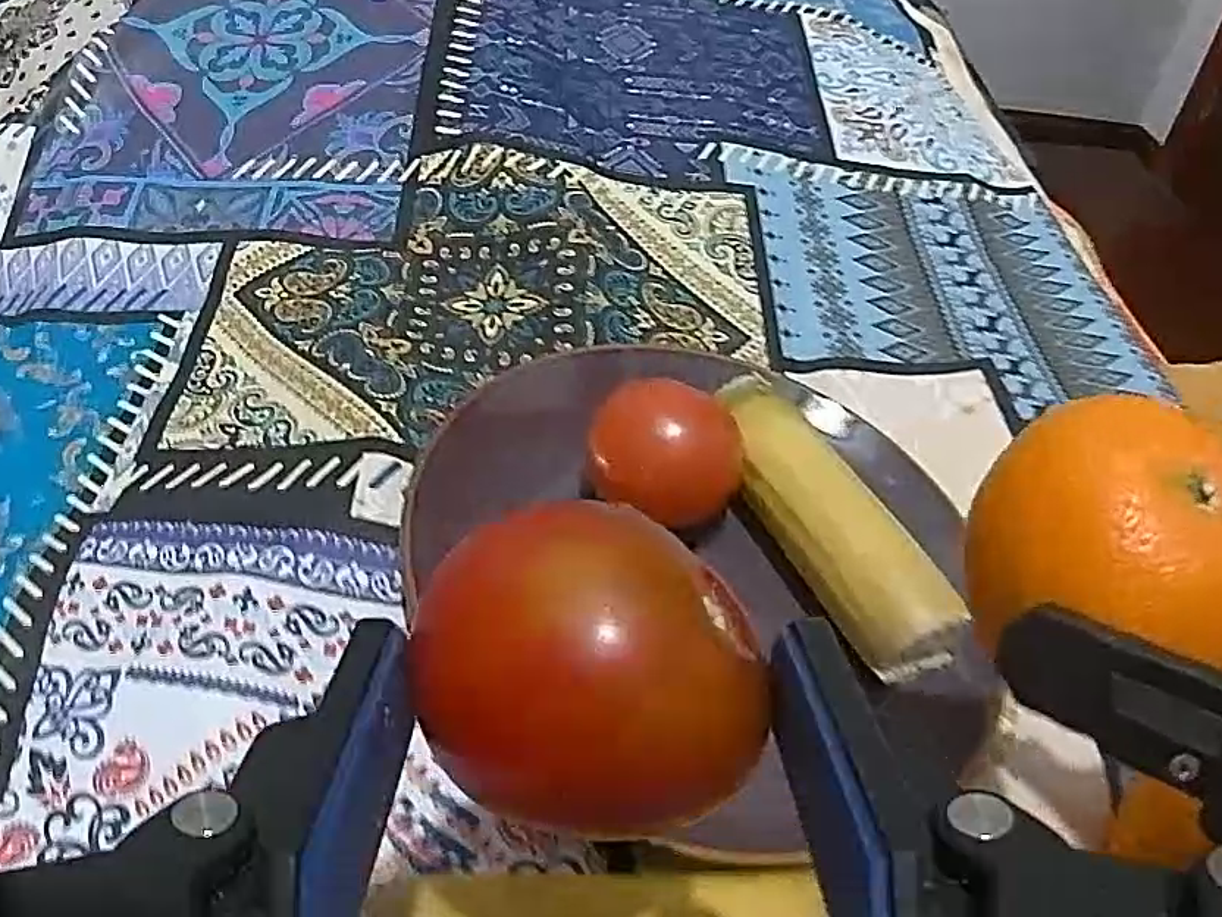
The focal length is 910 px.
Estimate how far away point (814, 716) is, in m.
0.10
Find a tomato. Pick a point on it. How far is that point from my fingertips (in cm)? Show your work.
Where the fingertips would meet: pixel (596, 648), depth ≈ 13.1 cm
Tomato: pixel (582, 667), depth ≈ 9.9 cm
Ahead = object depth − fingertip depth = 9.9 − 13.1 = -3.2 cm
Right of the fingertips ≈ -0.2 cm
Down from the fingertips ≈ -0.6 cm
Total distance = √(ahead² + right² + down²) = √((-3.2)² + (-0.2)² + (-0.6)²) = 3.3 cm
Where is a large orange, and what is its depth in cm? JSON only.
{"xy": [1121, 515], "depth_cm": 12.8}
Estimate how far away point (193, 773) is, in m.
0.20
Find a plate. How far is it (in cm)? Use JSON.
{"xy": [508, 448], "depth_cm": 28.9}
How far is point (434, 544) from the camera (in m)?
0.25
